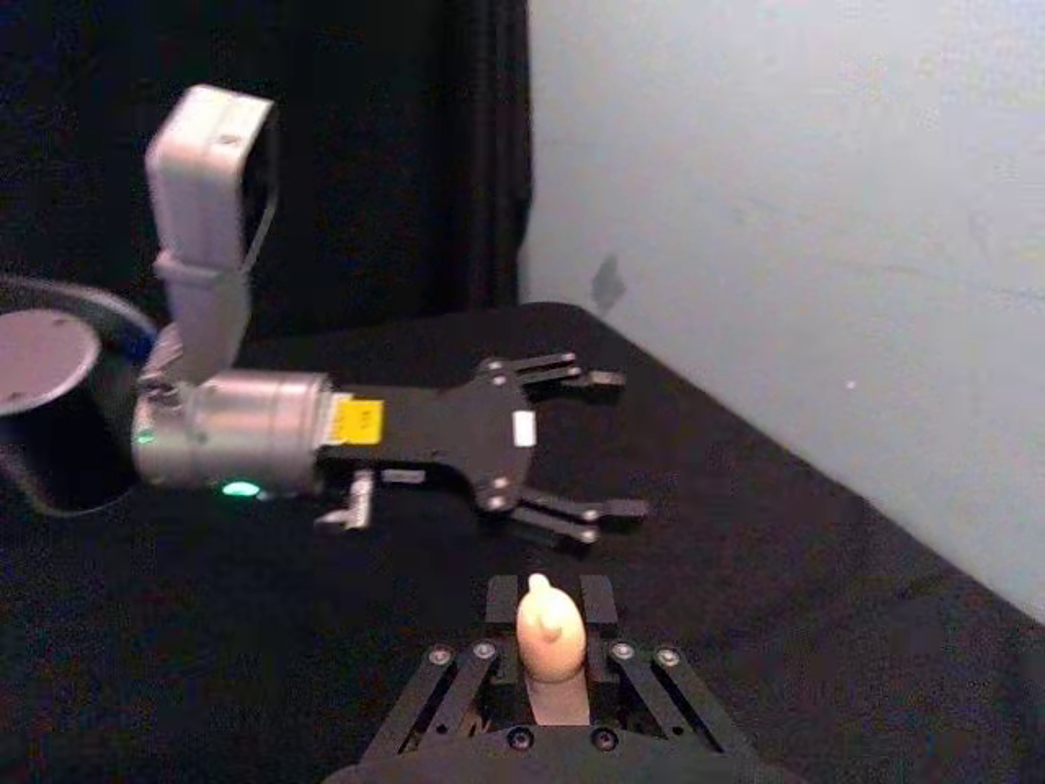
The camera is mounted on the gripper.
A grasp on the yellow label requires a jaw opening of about 0.024 m.
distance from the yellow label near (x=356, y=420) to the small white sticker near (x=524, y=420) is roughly 0.078 m
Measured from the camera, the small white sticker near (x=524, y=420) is 0.305 m away.
